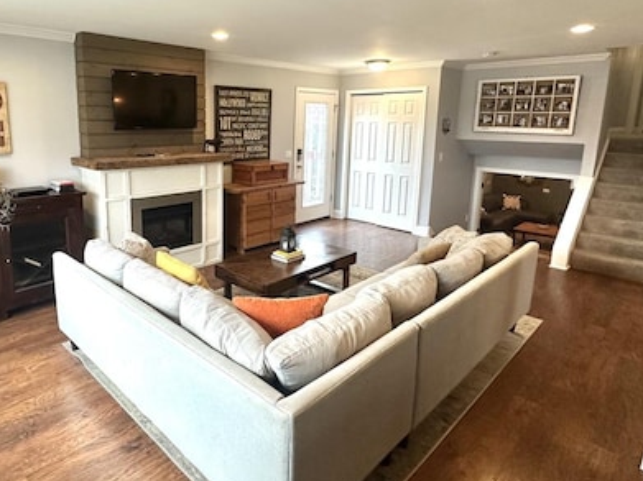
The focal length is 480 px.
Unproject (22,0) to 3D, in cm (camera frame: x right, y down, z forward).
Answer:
(-194, -156, 288)

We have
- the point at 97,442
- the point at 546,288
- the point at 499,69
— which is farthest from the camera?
the point at 499,69

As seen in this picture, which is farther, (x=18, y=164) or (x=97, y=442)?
(x=18, y=164)

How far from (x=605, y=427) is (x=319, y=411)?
6.33 ft

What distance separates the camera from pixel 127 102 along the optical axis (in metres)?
4.36

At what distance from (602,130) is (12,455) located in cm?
656

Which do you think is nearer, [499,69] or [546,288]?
[546,288]

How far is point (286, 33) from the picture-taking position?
4.18m

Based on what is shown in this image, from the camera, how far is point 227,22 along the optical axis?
3649 mm

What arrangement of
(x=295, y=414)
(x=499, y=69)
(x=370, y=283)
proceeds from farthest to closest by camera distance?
(x=499, y=69)
(x=370, y=283)
(x=295, y=414)

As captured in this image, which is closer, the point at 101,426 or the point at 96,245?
the point at 101,426

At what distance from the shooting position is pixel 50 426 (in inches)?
90.6

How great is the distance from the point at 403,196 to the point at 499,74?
1.89 meters

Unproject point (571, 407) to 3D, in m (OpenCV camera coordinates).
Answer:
(1.39, 0.95, 2.93)

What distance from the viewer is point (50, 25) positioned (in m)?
3.64

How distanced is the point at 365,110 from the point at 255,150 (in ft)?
6.39

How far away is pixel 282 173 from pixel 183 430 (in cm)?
451

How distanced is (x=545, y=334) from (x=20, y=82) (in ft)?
15.4

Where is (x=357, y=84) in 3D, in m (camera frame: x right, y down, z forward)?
(0.49, -2.31, 7.29)

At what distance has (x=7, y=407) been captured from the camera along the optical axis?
2405 millimetres

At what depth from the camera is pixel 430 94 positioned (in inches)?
257

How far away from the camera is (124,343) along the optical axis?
7.52 ft

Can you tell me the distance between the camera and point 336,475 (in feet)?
5.86
